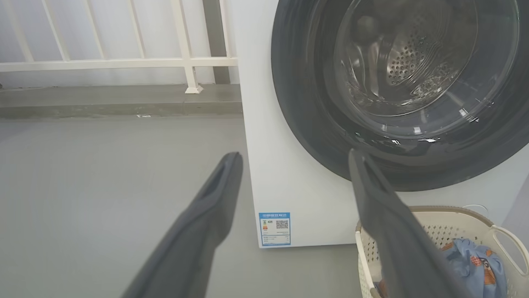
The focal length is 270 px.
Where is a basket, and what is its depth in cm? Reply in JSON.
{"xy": [448, 221], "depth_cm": 57.2}
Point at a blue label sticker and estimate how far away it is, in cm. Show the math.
Position in the image: (275, 221)
Opposite edges: (259, 229), (290, 229)
Apparent size = 290 − 259 = 31 px
Actual size ≈ 6.3 cm
Distance from the camera = focal length × actual size / apparent size = 270 × 6.3 / 31 = 54.9 cm
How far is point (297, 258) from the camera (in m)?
0.604
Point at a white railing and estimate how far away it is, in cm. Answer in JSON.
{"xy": [187, 62], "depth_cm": 114.5}
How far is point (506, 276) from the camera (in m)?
0.471
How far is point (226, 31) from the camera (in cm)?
111.6
